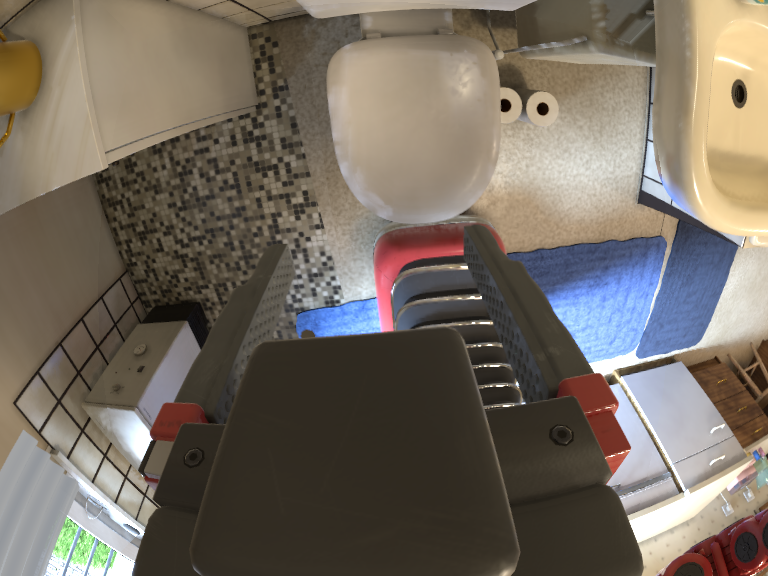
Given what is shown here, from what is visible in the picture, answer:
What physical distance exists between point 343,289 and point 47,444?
1282 mm

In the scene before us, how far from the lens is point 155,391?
103.6cm

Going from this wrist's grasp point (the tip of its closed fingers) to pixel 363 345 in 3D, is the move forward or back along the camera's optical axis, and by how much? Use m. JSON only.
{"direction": "back", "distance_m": 0.119}

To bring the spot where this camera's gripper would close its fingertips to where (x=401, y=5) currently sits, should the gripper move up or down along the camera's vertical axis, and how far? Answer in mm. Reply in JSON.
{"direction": "up", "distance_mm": 464}

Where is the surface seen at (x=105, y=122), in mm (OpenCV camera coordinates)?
(-400, -238, 377)

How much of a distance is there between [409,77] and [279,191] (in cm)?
70.6

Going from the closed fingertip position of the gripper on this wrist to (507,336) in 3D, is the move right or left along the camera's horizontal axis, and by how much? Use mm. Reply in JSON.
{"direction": "right", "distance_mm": 42}

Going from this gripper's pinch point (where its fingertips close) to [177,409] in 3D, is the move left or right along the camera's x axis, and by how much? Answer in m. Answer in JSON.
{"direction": "left", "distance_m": 0.048}

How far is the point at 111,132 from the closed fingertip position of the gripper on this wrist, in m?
0.501

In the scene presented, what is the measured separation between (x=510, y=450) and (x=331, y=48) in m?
1.210

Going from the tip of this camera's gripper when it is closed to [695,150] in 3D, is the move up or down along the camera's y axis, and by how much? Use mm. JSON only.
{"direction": "up", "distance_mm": 163}

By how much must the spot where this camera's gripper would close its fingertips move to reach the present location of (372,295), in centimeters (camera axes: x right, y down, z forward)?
(-4.3, 4.8, 128.3)

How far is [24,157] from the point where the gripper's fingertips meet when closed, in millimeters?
624

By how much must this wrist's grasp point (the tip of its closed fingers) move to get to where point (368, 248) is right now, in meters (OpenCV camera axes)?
(-0.054, -0.128, 1.174)

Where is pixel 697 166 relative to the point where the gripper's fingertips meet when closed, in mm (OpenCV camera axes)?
(424, -145, 173)

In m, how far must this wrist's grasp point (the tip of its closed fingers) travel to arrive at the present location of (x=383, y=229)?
1.093

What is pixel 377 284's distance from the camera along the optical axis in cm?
118.8

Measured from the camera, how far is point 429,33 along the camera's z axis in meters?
0.634

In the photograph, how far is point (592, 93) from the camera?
1.022 metres

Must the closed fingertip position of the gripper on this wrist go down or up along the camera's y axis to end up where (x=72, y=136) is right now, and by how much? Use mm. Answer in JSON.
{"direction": "up", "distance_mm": 195}
